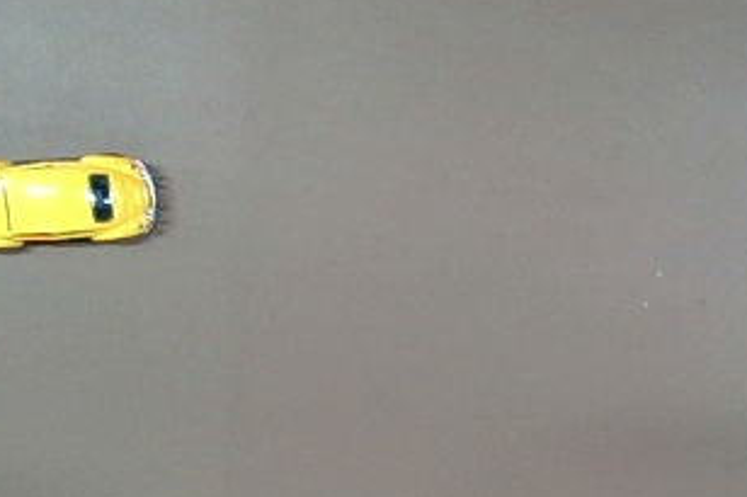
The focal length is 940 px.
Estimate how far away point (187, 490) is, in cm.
55.5
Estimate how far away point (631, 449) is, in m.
0.566
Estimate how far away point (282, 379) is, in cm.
54.9
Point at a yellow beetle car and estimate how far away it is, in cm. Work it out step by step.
Pixel: (81, 197)
Opposite edges: (50, 161), (54, 241)
Size in pixels = sqrt((54 - 50)**2 + (241 - 161)**2) = 80 px
Physical size ~ 4.2 cm
Depth = focal length * physical size / size in pixels = 940 * 4.2 / 80 = 49.4 cm
